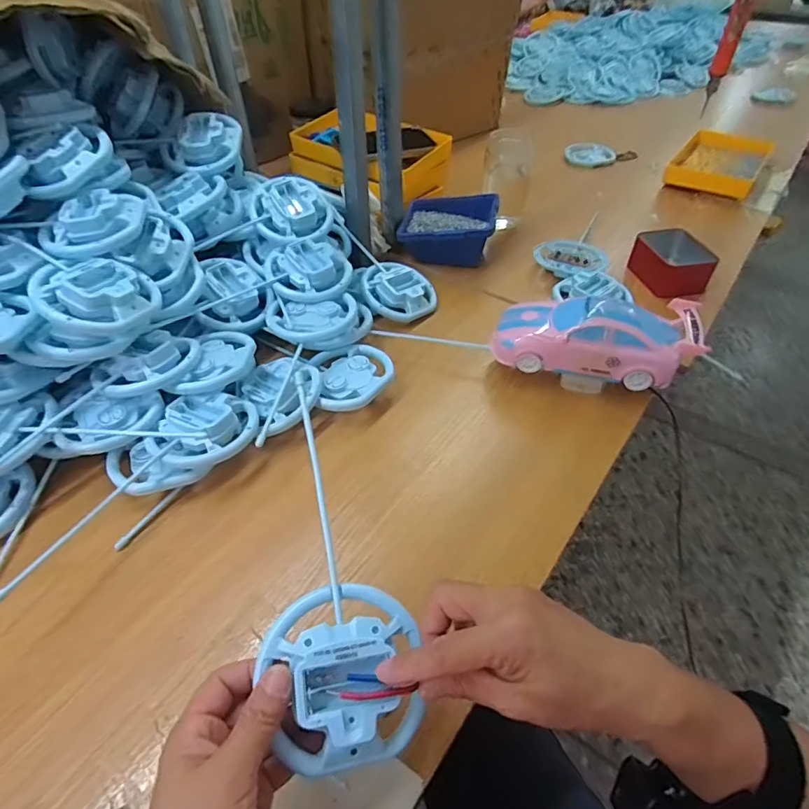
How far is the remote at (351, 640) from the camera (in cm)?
32.4
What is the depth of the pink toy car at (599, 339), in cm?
55.1
